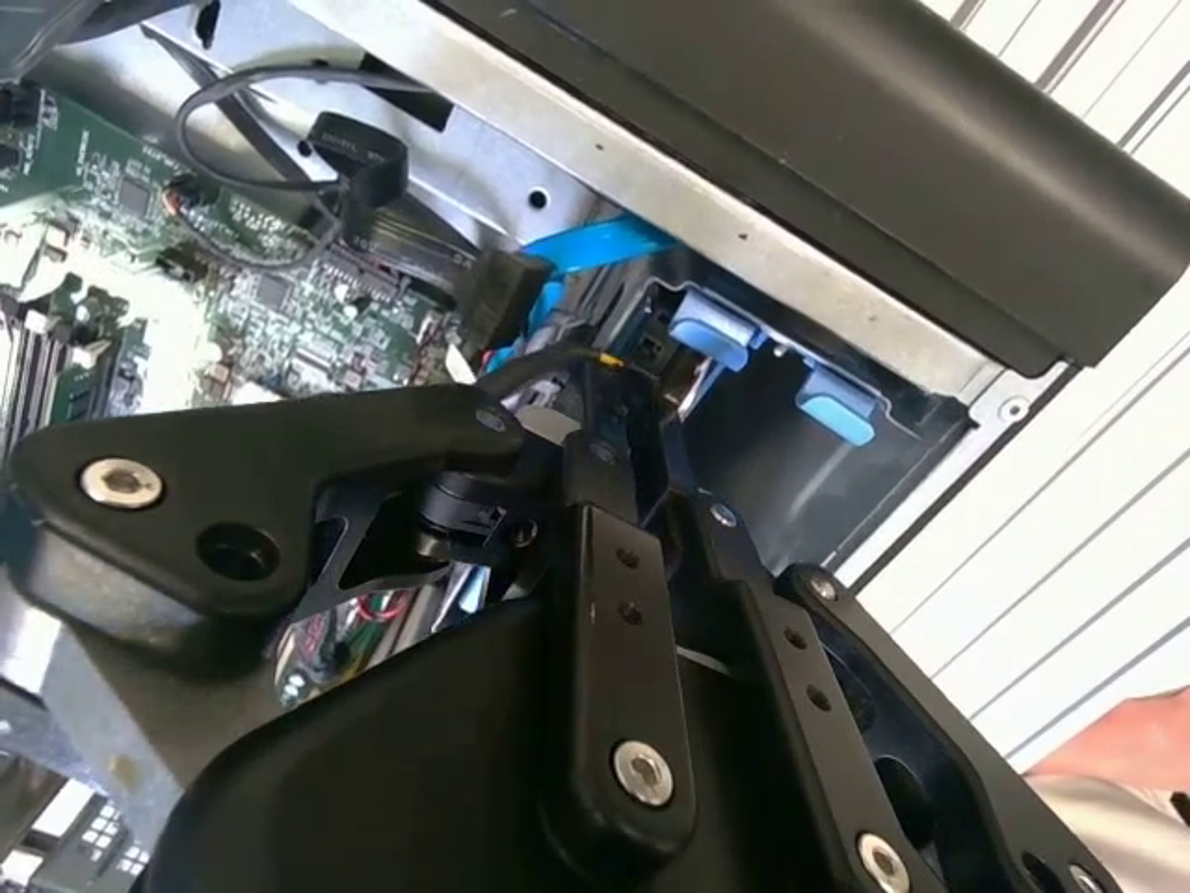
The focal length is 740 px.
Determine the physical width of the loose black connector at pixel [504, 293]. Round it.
1cm
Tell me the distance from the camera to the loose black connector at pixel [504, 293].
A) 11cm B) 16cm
A)
